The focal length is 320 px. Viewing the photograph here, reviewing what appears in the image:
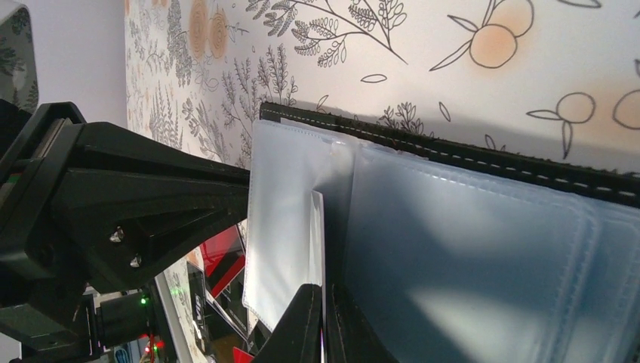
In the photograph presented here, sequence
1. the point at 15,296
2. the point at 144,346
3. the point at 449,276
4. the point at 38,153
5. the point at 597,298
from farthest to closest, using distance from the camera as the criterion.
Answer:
the point at 144,346 > the point at 38,153 > the point at 15,296 > the point at 449,276 > the point at 597,298

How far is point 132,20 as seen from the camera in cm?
43.4

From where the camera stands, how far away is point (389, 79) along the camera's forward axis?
97 millimetres

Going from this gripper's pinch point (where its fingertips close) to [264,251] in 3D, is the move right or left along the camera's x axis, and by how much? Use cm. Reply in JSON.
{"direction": "left", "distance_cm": 2.8}

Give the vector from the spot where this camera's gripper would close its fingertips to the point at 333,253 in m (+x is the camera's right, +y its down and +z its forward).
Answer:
(0.002, -0.010, 0.017)

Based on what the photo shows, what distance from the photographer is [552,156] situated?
0.216 ft

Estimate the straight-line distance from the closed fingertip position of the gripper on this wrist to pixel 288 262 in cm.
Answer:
4.2

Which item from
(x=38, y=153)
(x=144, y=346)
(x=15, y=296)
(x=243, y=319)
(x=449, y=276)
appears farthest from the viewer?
(x=144, y=346)

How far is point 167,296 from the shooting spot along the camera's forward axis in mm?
414

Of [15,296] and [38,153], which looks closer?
[15,296]

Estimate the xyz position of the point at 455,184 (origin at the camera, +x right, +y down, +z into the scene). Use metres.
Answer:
(0.031, 0.000, 0.075)

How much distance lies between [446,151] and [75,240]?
14.1 cm

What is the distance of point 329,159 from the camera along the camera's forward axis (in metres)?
0.113

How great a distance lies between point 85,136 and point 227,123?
7.7 cm

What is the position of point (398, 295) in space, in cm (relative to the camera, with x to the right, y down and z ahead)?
(2.2, 3.1, 9.1)

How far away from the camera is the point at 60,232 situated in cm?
12.3

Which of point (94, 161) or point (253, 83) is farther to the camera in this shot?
point (253, 83)

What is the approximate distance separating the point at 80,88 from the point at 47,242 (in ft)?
1.784

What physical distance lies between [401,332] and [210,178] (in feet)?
0.364

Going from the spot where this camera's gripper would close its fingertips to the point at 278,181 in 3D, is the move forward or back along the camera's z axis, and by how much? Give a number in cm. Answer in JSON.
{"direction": "forward", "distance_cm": 4.2}

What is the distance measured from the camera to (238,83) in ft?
0.598

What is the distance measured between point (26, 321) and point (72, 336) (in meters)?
0.024

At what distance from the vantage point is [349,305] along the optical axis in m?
0.075

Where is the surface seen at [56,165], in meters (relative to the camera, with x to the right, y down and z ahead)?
(-0.106, -0.008, 0.128)

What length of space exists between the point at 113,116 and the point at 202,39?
1.519 ft

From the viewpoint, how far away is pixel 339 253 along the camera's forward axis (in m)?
0.111

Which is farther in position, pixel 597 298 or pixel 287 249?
pixel 287 249
